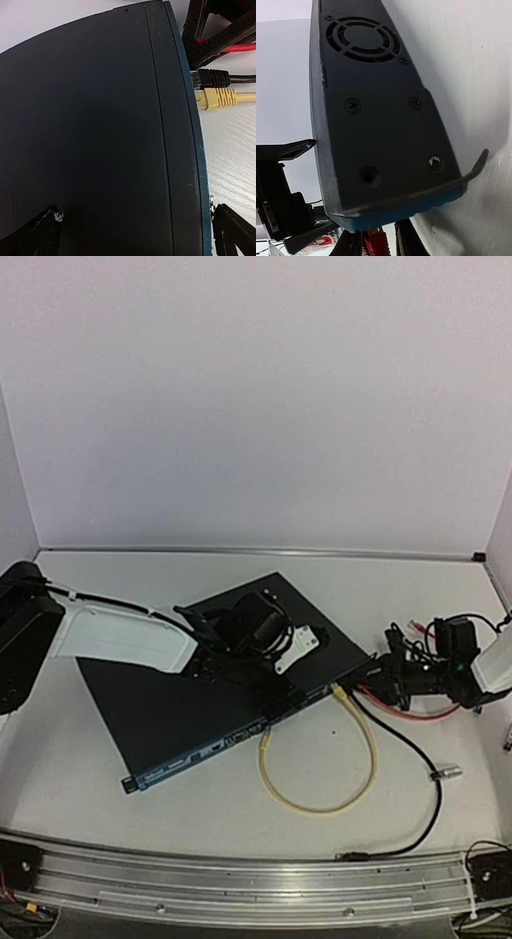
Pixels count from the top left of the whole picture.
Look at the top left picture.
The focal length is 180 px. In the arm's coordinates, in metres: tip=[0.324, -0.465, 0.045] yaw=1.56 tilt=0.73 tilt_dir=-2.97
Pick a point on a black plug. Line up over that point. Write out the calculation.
Black plug: at (214, 78)
Going straight down, the gripper lands at: (137, 218)
Offset right in the image ≈ 0.054 m
Offset up in the image ≈ 0.092 m
Image right, in the arm's axes = (cos(yaw), sin(yaw)) = (cos(1.56), sin(1.56)) = (0.011, 1.000)
Image up, in the arm's axes = (-sin(yaw), cos(yaw)) = (-1.000, 0.011)
Move = offset right · image right + offset up · image up = 0.054 · (0.011, 1.000) + 0.092 · (-1.000, 0.011) = (-0.091, 0.055) m
Goal = tip + move = (0.324, -0.465) + (-0.091, 0.055) = (0.233, -0.410) m
Length of the move = √((-0.091)² + 0.055²) = 0.106 m
Lined up before moving (within 0.02 m)? 0.106 ≥ 0.02, so no
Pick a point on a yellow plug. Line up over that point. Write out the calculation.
Yellow plug: at (218, 98)
Going straight down, the gripper lands at: (137, 218)
Offset right in the image ≈ 0.056 m
Offset up in the image ≈ 0.078 m
Image right, in the arm's axes = (cos(yaw), sin(yaw)) = (cos(1.56), sin(1.56)) = (0.011, 1.000)
Image up, in the arm's axes = (-sin(yaw), cos(yaw)) = (-1.000, 0.011)
Move = offset right · image right + offset up · image up = 0.056 · (0.011, 1.000) + 0.078 · (-1.000, 0.011) = (-0.077, 0.057) m
Goal = tip + move = (0.324, -0.465) + (-0.077, 0.057) = (0.247, -0.408) m
Length of the move = √((-0.077)² + 0.057²) = 0.096 m
Lined up before moving (within 0.02 m)? 0.096 ≥ 0.02, so no
